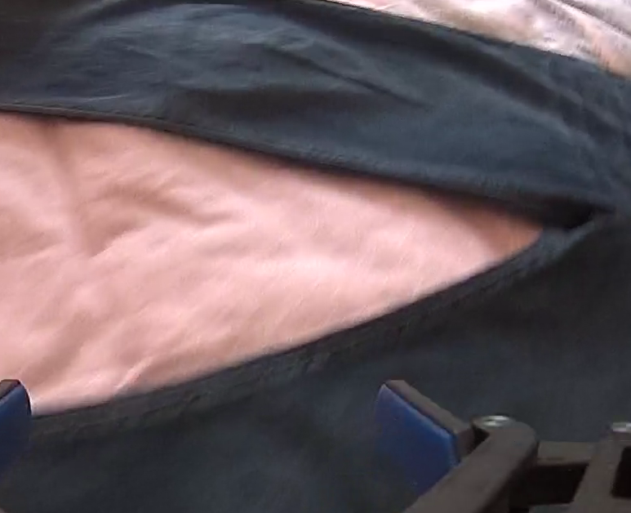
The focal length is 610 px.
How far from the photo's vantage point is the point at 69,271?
398 mm

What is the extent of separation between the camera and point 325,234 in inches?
17.62

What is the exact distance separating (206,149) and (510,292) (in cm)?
26.0

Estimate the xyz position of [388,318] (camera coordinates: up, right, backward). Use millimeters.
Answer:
(-41, 49, -397)

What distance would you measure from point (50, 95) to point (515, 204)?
40.4cm

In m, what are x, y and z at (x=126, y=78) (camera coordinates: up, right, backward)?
(0.152, -0.157, -0.477)

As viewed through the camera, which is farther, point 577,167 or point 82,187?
point 577,167

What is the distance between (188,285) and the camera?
1.332 ft

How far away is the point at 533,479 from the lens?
3.51 inches

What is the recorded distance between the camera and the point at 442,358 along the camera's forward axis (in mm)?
391

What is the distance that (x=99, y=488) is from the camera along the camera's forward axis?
308 mm

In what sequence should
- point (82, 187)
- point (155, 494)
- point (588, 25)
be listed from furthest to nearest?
point (588, 25) → point (82, 187) → point (155, 494)

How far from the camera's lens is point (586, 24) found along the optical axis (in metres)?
0.672

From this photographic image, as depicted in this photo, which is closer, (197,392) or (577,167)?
(197,392)

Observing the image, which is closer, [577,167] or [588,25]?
[577,167]

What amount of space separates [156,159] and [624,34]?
634 mm

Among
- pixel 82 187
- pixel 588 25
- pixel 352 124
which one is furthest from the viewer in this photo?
pixel 588 25

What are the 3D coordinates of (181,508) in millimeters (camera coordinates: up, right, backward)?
(-143, -71, -313)

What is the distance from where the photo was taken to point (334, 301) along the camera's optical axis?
413mm

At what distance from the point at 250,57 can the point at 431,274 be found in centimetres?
24.6

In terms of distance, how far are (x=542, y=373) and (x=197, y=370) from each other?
239 mm

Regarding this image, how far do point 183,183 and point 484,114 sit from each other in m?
0.290

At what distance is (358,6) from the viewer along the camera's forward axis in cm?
57.7
